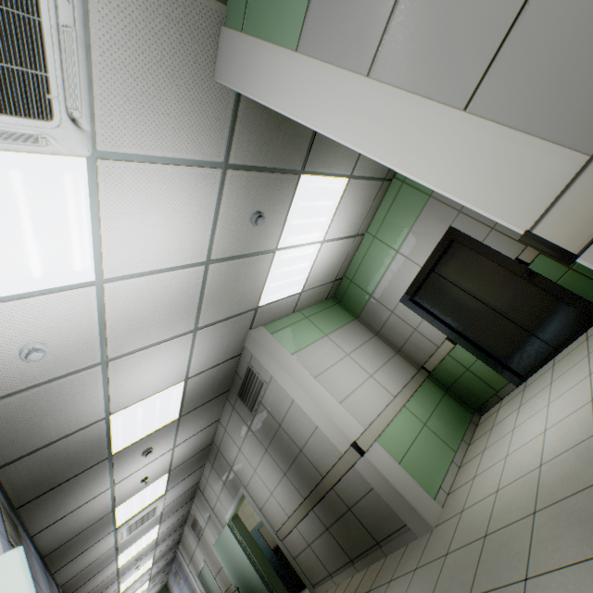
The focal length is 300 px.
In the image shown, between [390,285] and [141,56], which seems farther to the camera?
[390,285]

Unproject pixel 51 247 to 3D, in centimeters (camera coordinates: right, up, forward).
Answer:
(-166, 33, 200)

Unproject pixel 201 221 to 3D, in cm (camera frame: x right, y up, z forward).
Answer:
(-88, 69, 273)

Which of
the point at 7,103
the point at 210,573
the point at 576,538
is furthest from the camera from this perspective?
the point at 210,573

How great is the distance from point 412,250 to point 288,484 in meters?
4.41

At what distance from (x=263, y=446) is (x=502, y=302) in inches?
176

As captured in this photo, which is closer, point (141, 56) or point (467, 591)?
point (141, 56)

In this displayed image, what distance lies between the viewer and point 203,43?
189 centimetres

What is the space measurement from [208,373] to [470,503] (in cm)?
358

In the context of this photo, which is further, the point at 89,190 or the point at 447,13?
the point at 89,190

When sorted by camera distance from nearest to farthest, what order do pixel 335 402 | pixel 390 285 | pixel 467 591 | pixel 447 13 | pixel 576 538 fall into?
pixel 447 13
pixel 576 538
pixel 467 591
pixel 335 402
pixel 390 285

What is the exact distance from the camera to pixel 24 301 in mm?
2094

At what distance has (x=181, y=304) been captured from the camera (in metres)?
3.21

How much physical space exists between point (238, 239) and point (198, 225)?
1.81 ft

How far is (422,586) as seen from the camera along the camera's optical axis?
2.52 metres

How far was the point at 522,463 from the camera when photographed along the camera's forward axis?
104 inches

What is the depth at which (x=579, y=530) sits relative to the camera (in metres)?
1.62

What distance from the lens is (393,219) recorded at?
5.04 meters

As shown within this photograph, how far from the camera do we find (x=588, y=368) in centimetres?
293

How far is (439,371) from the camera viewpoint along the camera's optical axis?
5.13 m

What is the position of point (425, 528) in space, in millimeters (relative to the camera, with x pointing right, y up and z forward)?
(1420, -2550, 3258)

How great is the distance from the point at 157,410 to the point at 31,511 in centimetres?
173

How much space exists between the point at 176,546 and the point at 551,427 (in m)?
12.9
